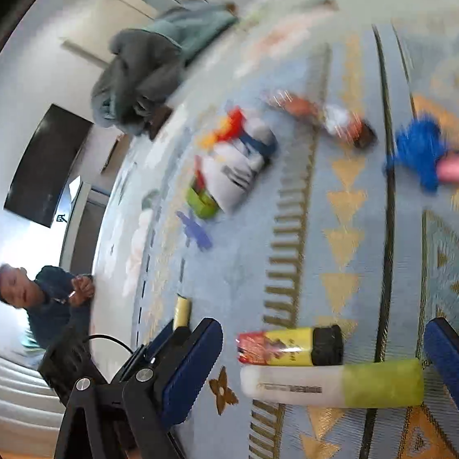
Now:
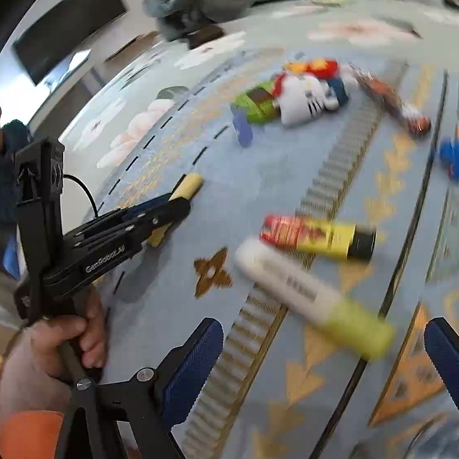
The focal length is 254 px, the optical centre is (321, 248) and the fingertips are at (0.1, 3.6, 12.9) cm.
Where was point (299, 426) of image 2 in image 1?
out of view
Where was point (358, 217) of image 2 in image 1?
[319, 306]
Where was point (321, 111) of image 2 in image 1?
[251, 177]
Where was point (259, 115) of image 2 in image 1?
[206, 208]
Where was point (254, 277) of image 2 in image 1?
[250, 394]
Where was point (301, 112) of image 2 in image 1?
[232, 191]
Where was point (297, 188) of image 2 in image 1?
[256, 289]
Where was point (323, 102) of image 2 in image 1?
[247, 167]
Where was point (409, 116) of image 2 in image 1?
[337, 129]
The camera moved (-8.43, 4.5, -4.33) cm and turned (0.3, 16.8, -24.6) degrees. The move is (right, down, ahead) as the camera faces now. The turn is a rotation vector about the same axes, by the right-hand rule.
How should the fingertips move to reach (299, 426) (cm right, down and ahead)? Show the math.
Match in image 1: out of view, so can't triangulate
Depth by eye ≈ 12.8 cm
Right of the camera ≈ -1.4 cm
Down from the camera ≈ 11.0 cm
From the fingertips = (right, down, depth) − fingertips = (-1.4, 11.0, 12.8) − (0.1, 3.6, 12.9) = (-1.5, 7.4, -0.1) cm
If I closed now, would that point be between the fingertips? no
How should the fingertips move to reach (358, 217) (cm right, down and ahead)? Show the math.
Match in image 1: (319, 306)
Lens distortion: small
With the camera's turn undone = (319, 306) rotated by (-0.3, -16.8, 24.6) degrees = (218, 288)
Disparity in x = 218 − 358 = -140 px
Pixels from centre = 218 − 321 = -103 px
Depth = (focal length × move right − pixels from centre × move ahead) ÷ disparity = (254 × (-8.43) − (-103) × (-4.33)) ÷ (-140) = (-2141.22 − 445.99) ÷ (-140) = -2587.21 ÷ (-140) = 18.5 cm
Right of the camera = (x − centre x) × depth ÷ focal length = (358 − 321) × 18.5 ÷ 254 = 2.7 cm
Down from the camera = (y − centre y) × depth ÷ focal length = (217 − 248) × 18.5 ÷ 254 = -2.3 cm
From the fingertips = (right, down, depth) − fingertips = (2.7, -2.3, 18.5) − (0.1, 3.6, 12.9) = (2.6, -5.9, 5.6) cm
If I closed now, would that point be between the fingertips? no
